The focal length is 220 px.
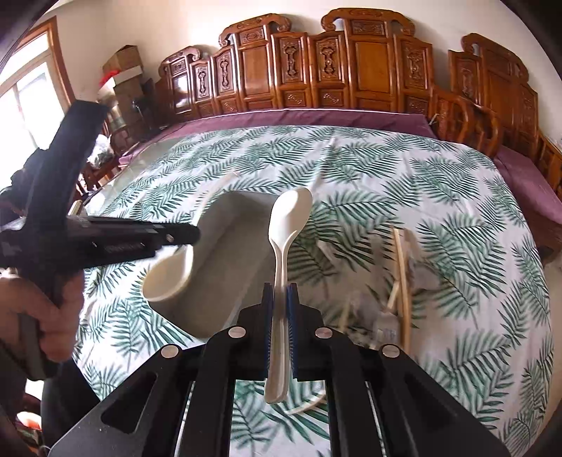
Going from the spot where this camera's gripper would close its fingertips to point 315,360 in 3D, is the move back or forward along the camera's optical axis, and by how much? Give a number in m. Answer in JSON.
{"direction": "back", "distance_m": 0.061}

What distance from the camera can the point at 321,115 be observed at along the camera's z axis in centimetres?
94.0

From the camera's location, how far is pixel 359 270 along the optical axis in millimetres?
254

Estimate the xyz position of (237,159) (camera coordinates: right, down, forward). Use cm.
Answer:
(-10.6, -19.6, 51.0)

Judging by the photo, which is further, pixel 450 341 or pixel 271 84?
pixel 271 84

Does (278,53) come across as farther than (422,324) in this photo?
Yes

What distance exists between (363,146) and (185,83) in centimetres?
159.1

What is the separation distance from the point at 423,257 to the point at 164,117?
2086 mm

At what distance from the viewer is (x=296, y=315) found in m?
0.091

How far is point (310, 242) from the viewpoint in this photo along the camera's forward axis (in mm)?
298

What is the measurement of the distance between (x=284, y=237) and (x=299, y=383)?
15.0cm

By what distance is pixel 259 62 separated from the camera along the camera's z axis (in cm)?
100.6

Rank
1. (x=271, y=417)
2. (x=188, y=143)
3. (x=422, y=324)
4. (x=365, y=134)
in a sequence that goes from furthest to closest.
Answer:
(x=188, y=143), (x=365, y=134), (x=422, y=324), (x=271, y=417)

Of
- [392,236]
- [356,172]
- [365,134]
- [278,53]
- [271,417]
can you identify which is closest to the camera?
[271,417]

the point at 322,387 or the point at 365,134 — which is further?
the point at 365,134

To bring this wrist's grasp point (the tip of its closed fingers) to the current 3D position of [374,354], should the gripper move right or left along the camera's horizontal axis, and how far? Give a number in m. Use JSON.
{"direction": "right", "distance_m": 0.035}

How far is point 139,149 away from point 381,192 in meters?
1.558

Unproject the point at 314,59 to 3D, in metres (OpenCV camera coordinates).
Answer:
(0.196, -0.991, 0.891)

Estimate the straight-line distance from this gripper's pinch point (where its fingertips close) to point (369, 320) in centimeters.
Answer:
13.8

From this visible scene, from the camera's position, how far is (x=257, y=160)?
18.89 inches

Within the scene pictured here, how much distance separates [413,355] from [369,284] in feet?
0.335

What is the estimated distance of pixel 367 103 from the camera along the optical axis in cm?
93.8

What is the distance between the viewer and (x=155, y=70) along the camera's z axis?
1251 millimetres

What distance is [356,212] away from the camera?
1.046 feet

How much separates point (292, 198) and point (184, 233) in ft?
0.322

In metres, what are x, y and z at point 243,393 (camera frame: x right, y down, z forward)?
(-0.037, 0.162, 0.180)

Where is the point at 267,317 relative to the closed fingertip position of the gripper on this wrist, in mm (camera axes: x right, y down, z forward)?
(-6, -1, -38)
